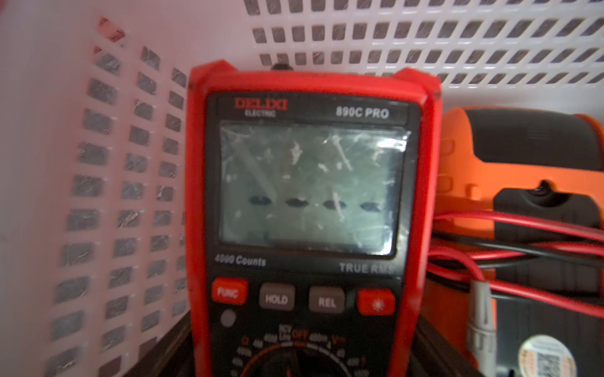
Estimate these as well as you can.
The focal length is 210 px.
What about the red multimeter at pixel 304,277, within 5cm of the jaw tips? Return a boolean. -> True
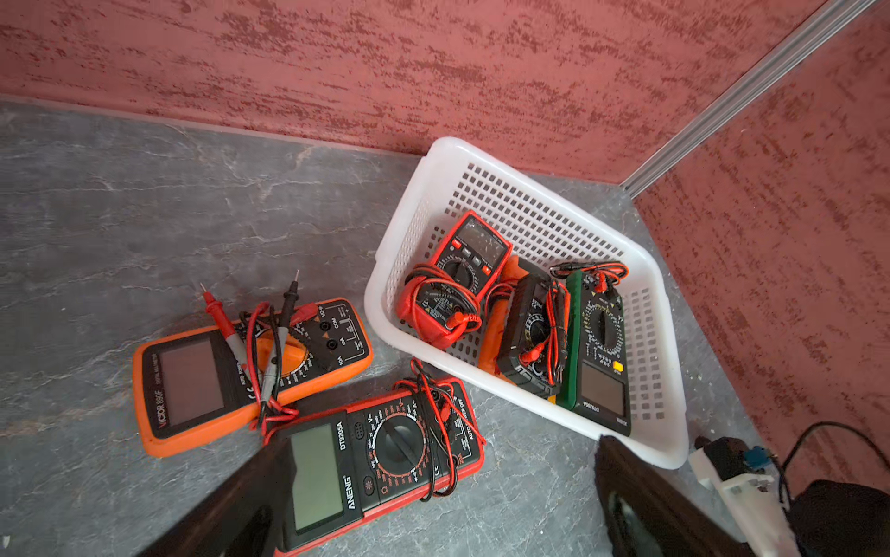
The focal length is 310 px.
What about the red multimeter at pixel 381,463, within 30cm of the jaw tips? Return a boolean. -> True
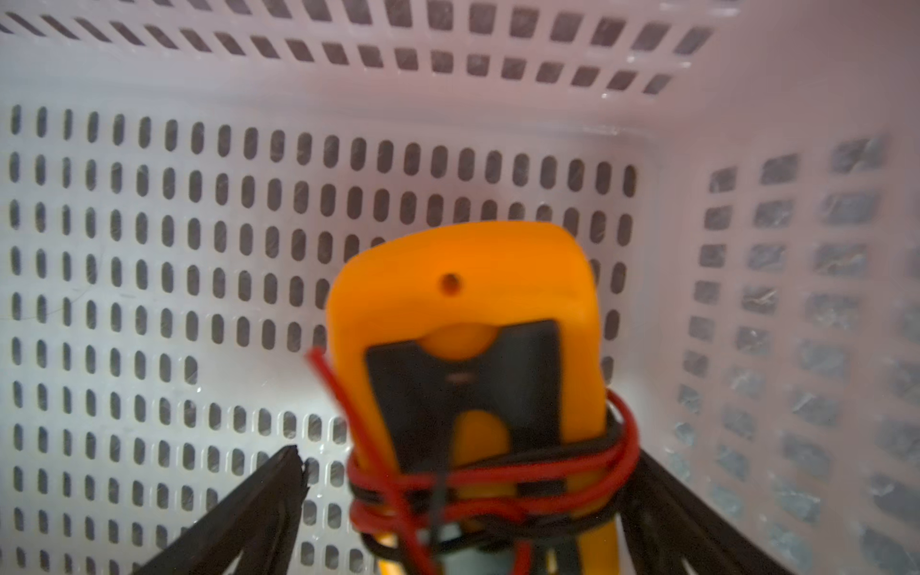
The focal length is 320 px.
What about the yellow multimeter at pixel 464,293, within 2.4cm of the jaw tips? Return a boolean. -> False
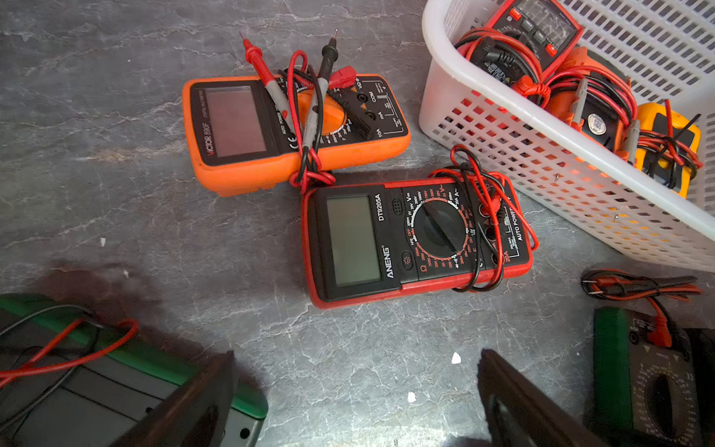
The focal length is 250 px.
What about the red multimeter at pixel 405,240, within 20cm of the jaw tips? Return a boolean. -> True
